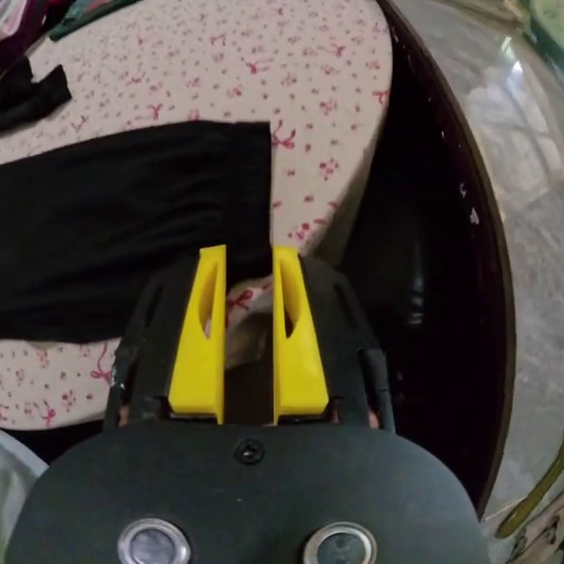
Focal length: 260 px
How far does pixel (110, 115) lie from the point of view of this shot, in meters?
About 0.205 m.

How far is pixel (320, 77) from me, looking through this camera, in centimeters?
About 20.1 cm.

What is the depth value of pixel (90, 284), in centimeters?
About 17.0 cm.

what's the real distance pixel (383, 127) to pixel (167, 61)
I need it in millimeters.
About 256 mm.

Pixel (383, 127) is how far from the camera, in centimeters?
About 20.2 cm.

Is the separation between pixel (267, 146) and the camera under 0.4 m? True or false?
True.

